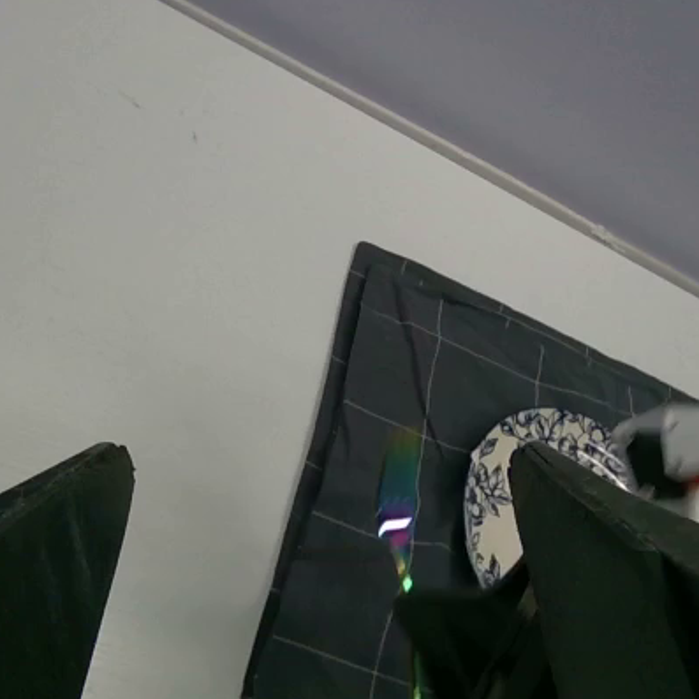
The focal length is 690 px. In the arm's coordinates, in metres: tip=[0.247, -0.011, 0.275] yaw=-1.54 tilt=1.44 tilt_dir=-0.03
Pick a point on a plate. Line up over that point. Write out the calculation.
Plate: at (567, 432)
Spot straight below the gripper: (130, 653)
Gap right in the image ≈ 0.311 m
Gap up in the image ≈ 0.183 m
Image right, in the arm's axes = (cos(yaw), sin(yaw)) = (cos(-1.54), sin(-1.54)) = (0.031, -1.000)
Image up, in the arm's axes = (-sin(yaw), cos(yaw)) = (1.000, 0.031)
Move = gap right · image right + gap up · image up = 0.311 · (0.031, -1.000) + 0.183 · (1.000, 0.031) = (0.193, -0.305) m
Goal = tip + move = (0.247, -0.011) + (0.193, -0.305) = (0.440, -0.316) m
Length of the move = √(0.193² + (-0.305)²) = 0.361 m
Lined up before the move (within 0.02 m)? 0.361 ≥ 0.02, so no
